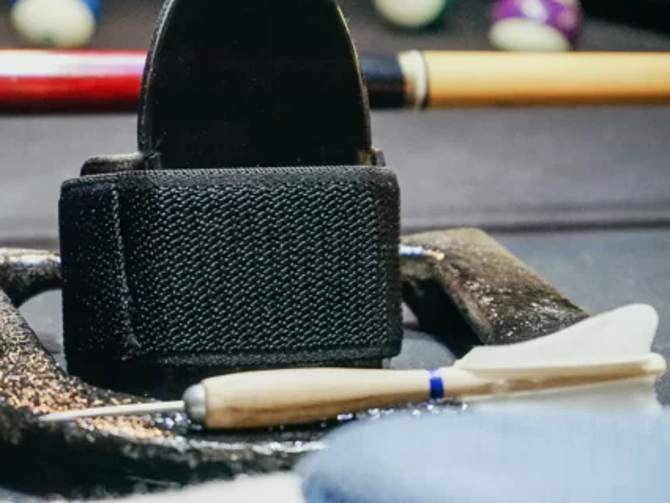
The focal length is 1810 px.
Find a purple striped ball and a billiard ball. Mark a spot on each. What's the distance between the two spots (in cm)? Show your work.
Purple striped ball: at (536, 16), depth: about 116.3 cm
Billiard ball: at (55, 8), depth: about 115.5 cm
Difference in the image plane: about 30.8 cm
Depth difference = 116.3 - 115.5 = 0.8 cm
Total distance = sqrt(difference in the image plane^2 + depth difference^2) = sqrt(30.8^2 + 0.8^2) = 30.8 cm
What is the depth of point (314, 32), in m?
0.673
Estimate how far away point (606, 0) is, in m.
1.293
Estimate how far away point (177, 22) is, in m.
0.668
